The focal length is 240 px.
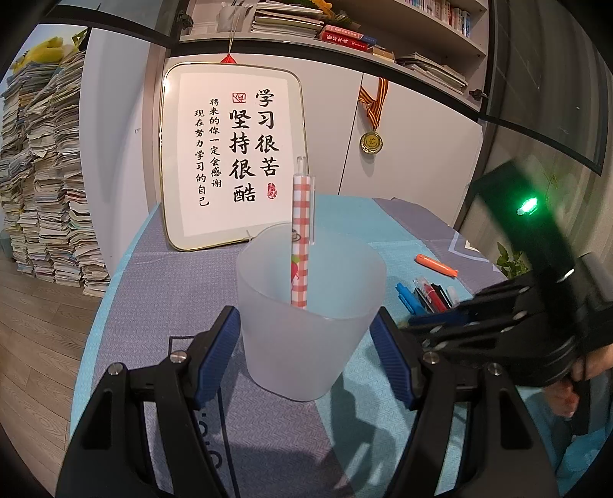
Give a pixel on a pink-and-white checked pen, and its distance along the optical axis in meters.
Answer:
(301, 245), 0.113 meters

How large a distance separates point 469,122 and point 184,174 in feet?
2.83

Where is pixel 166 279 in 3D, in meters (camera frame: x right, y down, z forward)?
(-0.139, 0.029, 0.199)

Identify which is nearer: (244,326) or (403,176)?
(244,326)

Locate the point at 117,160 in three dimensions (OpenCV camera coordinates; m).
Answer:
(-0.480, -0.226, 0.415)

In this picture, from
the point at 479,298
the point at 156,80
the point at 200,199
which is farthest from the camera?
the point at 156,80

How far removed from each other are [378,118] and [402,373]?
25.03 inches

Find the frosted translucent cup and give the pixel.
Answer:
(310, 326)

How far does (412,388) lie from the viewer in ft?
0.21

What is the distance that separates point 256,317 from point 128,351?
0.13m

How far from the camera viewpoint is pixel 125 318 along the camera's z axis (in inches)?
5.86

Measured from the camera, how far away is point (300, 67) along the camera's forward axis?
44.4 cm

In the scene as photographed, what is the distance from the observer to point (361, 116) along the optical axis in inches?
21.37

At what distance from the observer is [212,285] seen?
0.684 ft

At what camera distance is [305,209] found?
4.23 inches

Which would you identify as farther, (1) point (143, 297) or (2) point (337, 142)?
(2) point (337, 142)

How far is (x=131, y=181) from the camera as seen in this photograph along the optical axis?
0.46 m

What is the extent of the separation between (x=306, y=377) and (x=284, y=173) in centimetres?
24.6

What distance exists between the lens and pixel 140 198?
0.49m
